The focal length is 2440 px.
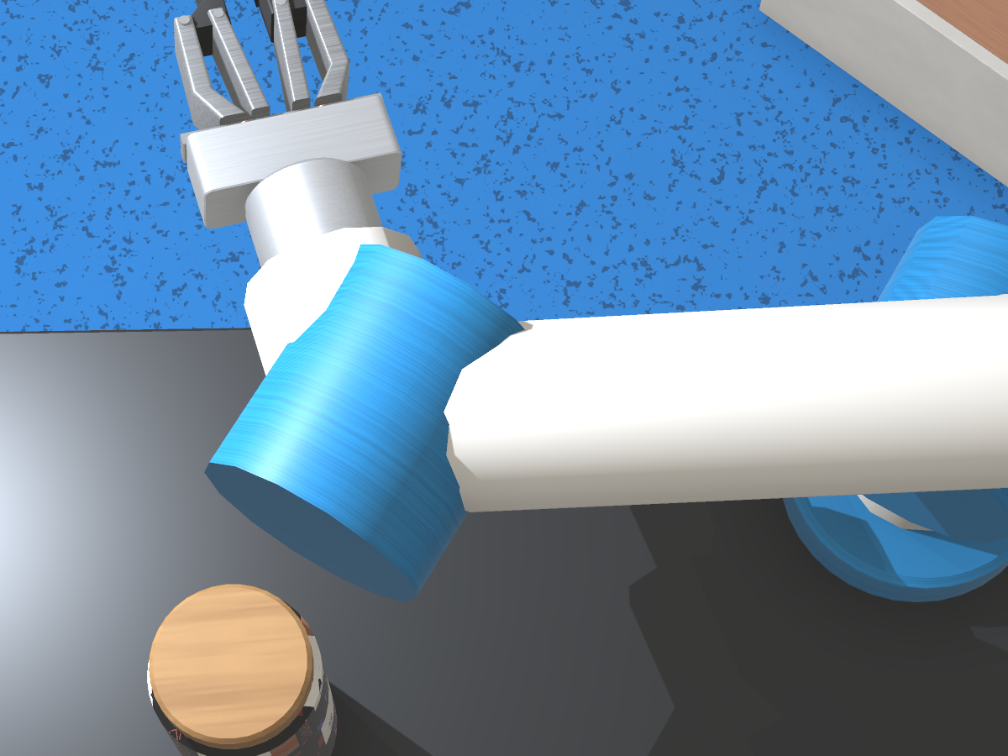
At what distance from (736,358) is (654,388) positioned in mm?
33

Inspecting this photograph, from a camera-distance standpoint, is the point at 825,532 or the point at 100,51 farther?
the point at 100,51

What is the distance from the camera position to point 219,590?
1.048 m

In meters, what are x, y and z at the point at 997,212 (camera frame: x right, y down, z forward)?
(0.421, -0.141, 2.085)

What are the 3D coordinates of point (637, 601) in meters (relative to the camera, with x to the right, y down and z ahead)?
(0.065, 0.109, 1.193)

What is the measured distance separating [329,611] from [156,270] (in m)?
0.919

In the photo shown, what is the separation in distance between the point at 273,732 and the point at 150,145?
3.747 ft

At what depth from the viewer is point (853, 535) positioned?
1169mm

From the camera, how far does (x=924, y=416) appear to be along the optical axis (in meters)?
0.926

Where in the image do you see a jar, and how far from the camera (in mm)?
[240, 677], 1036 mm

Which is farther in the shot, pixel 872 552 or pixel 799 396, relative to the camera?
pixel 872 552

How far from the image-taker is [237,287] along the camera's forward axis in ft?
6.750

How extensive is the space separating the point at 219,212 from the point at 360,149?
65 millimetres

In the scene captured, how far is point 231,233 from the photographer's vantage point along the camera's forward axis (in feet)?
6.804

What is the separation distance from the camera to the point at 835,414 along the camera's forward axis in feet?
3.047

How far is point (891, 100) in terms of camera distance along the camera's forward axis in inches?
82.67

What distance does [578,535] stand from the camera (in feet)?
3.950

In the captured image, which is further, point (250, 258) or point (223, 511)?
point (250, 258)
